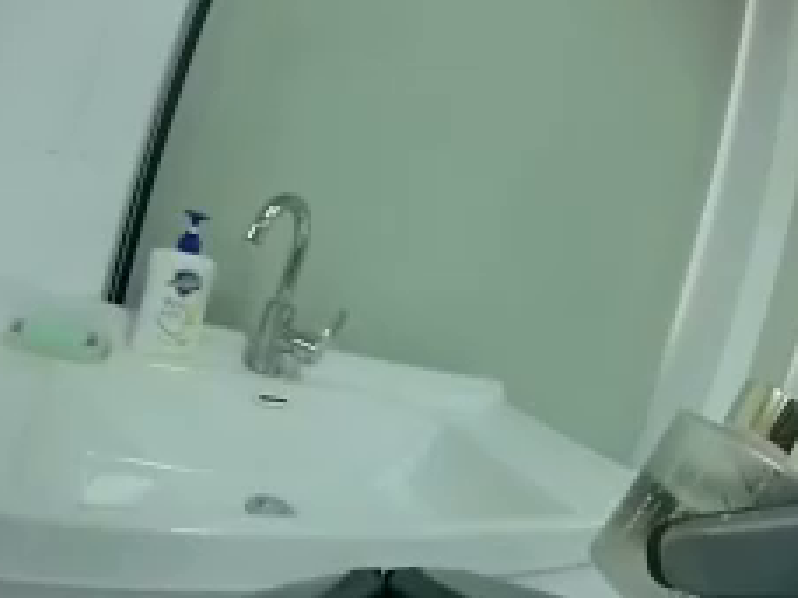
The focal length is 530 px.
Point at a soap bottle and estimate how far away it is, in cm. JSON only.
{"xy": [176, 292], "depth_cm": 68.6}
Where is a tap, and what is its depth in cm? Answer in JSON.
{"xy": [278, 347], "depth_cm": 78.6}
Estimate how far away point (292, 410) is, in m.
0.760
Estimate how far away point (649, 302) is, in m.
1.500
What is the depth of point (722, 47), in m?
1.488
